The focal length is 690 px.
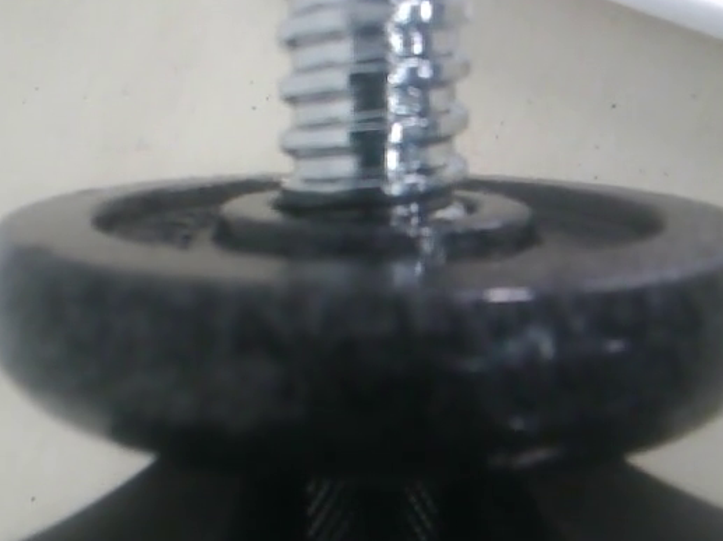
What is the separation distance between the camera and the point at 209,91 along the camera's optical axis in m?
0.25

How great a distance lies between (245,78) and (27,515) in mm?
168

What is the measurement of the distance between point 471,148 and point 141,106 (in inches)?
5.22

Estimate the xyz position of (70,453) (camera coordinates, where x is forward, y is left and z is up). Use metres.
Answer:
(0.239, 0.099, -0.062)

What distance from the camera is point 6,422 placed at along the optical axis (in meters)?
0.25

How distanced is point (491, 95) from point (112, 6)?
0.555 ft

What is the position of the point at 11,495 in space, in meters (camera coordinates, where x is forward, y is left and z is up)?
(0.245, 0.122, -0.078)

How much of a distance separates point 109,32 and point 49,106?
4.0 centimetres

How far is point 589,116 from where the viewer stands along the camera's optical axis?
18.9 centimetres

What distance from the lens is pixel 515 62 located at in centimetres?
20.1

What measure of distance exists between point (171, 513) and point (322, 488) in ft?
0.09

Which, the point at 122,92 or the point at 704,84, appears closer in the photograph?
the point at 704,84

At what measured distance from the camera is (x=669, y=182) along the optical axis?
0.581 feet

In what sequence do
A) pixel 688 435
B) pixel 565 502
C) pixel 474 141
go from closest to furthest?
pixel 565 502
pixel 688 435
pixel 474 141

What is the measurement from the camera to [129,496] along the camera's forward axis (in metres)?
0.07

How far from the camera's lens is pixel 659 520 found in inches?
2.53

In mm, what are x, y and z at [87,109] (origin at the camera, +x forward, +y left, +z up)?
(272, 109, 64)

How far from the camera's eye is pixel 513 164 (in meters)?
0.20

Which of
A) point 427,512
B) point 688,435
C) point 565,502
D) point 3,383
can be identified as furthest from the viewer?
point 3,383

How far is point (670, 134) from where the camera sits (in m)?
0.18

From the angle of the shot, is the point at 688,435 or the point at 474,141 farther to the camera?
the point at 474,141

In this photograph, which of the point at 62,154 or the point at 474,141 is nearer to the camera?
the point at 474,141

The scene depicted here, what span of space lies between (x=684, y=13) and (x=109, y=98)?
0.20m
